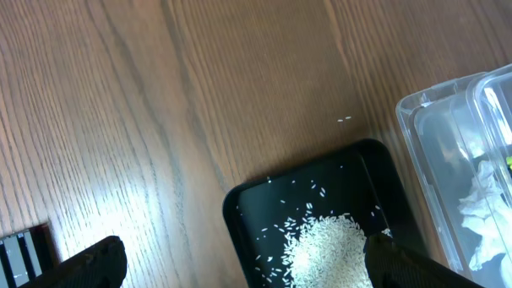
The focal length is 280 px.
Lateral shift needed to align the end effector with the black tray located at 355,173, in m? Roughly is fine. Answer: Roughly 0.13 m to the right for the black tray located at 355,173.
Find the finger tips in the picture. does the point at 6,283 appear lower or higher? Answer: In the picture, the point at 6,283 appears lower than the finger tips.
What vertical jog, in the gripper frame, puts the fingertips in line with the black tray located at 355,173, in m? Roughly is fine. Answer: The TCP, moving up or down in the gripper's own frame to center on the black tray located at 355,173, needs to go 0.09 m down.
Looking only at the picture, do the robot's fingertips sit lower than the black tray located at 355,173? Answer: Yes.
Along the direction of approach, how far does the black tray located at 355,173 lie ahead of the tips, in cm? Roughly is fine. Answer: About 21 cm.
